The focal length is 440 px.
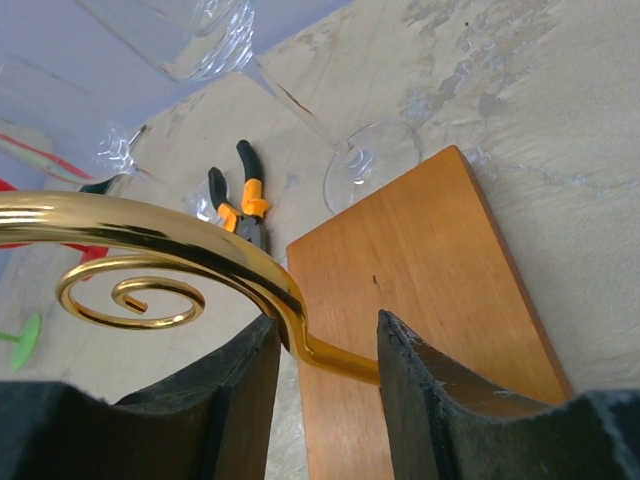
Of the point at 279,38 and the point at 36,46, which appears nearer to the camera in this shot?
the point at 279,38

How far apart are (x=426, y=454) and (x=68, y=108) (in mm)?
337

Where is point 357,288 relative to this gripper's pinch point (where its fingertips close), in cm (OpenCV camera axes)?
(1.7, -0.3, 7.7)

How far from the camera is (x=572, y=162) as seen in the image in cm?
19.8

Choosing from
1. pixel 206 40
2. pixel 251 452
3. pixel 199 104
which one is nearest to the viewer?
pixel 251 452

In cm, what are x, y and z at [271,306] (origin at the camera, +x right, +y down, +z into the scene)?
(-1.2, 1.6, 10.7)

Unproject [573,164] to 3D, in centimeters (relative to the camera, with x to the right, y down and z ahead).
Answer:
(11.8, -3.5, 19.7)

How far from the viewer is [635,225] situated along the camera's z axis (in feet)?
0.560

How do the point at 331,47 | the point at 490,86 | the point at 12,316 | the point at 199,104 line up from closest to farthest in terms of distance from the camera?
1. the point at 490,86
2. the point at 331,47
3. the point at 199,104
4. the point at 12,316

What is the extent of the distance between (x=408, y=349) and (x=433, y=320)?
93mm

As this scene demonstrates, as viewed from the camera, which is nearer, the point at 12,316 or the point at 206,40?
the point at 206,40

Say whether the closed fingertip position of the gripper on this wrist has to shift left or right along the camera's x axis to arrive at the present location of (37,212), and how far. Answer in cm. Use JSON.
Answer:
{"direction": "left", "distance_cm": 5.2}

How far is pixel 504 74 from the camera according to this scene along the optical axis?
0.799ft

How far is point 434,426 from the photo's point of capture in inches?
2.50

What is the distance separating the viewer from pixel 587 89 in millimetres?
207

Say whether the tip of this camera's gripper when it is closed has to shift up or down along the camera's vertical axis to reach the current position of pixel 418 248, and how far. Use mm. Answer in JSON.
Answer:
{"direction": "up", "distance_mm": 24}

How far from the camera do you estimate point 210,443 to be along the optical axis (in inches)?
2.45

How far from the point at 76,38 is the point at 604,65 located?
551mm

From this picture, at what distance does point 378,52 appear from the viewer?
1.084 ft

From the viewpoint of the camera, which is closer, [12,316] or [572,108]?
[572,108]

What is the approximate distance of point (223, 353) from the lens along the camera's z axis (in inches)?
3.95

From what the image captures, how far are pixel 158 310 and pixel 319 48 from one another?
27.6cm

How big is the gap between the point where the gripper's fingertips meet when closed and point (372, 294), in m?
0.073

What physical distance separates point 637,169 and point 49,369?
0.580 metres

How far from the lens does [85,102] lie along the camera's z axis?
1.056 ft

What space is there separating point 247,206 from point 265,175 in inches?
1.65

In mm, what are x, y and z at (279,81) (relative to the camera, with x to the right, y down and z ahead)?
(-38, -150, 413)
